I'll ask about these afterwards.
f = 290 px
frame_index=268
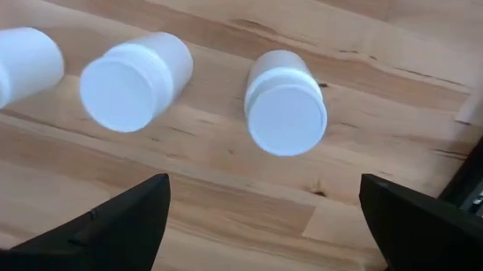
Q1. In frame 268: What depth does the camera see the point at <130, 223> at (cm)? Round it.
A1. 7

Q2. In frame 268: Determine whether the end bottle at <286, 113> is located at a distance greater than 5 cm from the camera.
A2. yep

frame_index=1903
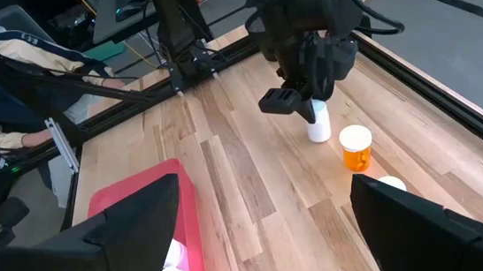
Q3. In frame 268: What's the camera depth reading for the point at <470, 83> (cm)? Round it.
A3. 18

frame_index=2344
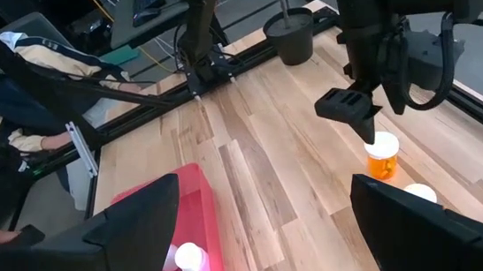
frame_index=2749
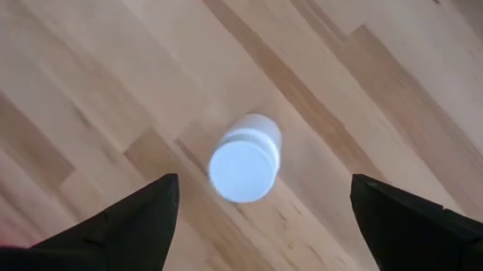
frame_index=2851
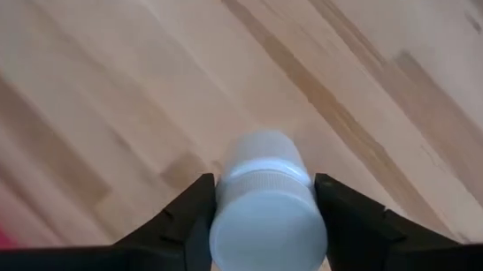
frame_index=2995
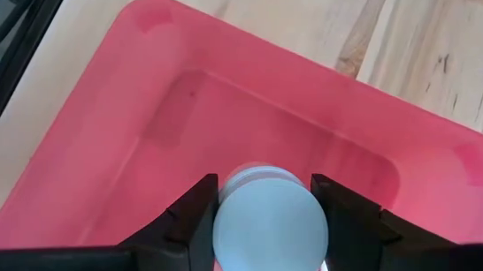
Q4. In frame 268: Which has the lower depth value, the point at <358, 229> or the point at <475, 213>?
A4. point at <475, 213>

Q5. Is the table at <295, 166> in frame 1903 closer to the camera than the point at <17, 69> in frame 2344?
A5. yep

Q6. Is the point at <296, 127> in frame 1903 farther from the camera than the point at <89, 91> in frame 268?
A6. yep

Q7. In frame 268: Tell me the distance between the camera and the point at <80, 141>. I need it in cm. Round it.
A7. 22

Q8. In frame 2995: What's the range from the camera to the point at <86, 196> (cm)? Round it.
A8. 19

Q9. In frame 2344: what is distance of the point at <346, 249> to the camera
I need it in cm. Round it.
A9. 39

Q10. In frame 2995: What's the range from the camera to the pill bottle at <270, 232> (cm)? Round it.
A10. 9

